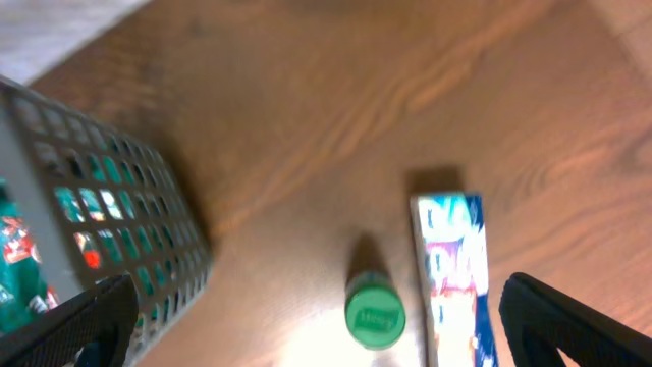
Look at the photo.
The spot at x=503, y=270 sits 42.5 centimetres from the camera.
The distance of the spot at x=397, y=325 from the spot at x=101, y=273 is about 28.1 centimetres.
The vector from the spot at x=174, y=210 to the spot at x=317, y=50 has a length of 28.3 centimetres.
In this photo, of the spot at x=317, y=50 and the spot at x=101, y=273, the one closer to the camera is the spot at x=101, y=273.
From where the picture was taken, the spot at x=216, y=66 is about 47.2 centimetres away.
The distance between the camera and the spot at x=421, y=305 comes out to 43.3 centimetres.
